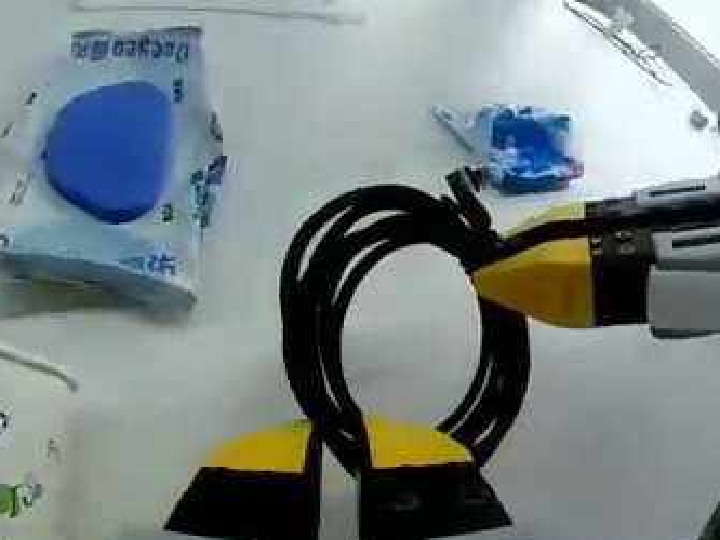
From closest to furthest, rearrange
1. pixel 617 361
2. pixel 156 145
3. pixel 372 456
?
pixel 372 456
pixel 156 145
pixel 617 361

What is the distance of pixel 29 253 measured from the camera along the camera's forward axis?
15.0 centimetres

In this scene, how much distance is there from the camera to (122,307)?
0.19m

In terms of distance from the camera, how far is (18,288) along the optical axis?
0.549ft

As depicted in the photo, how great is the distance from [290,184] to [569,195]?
0.864 feet

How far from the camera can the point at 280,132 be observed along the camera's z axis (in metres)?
0.29

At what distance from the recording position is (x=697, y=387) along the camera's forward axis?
11.81 inches

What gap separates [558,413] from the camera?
23.9cm

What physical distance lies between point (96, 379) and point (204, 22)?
32.1 cm

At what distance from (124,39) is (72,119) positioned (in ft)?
0.29

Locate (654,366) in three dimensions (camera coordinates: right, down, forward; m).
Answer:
(0.226, 0.080, 0.294)

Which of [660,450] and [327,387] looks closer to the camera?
[327,387]

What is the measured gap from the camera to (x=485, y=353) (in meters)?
0.16

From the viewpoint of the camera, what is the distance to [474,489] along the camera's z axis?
3.18 inches

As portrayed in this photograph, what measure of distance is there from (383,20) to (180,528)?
52.5cm

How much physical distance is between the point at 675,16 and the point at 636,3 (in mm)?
231

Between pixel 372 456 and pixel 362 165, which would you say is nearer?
pixel 372 456

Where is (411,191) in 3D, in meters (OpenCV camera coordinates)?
(0.018, -0.027, 0.155)

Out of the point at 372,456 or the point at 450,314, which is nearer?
the point at 372,456

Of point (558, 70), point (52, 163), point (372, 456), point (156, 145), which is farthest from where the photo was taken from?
point (558, 70)

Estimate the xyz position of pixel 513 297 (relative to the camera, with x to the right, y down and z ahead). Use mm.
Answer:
(53, 10, 151)

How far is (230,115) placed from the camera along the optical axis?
0.930 ft

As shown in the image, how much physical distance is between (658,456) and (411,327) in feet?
0.67
